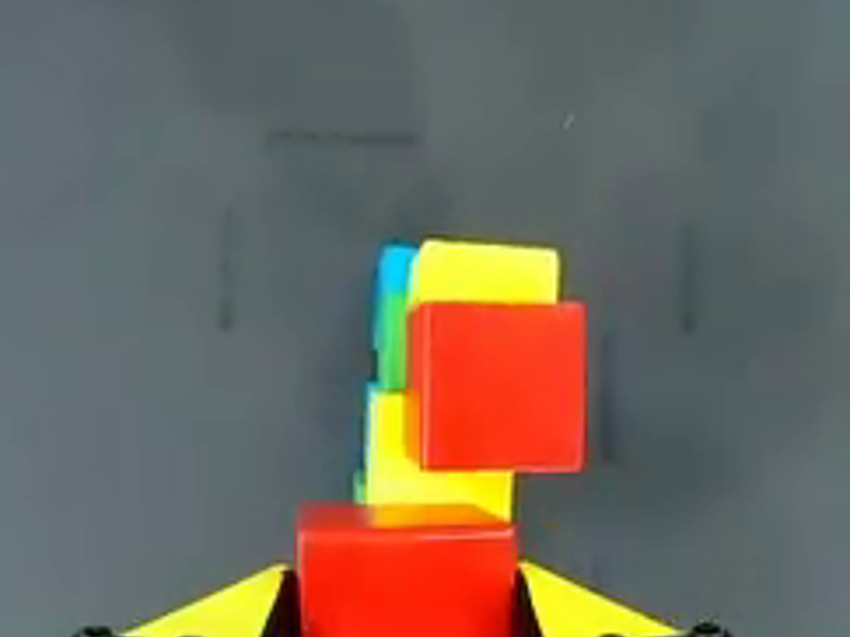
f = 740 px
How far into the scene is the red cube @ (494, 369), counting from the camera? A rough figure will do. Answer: Approx. 0.13 m
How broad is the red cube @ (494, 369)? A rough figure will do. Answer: Approx. 0.03 m
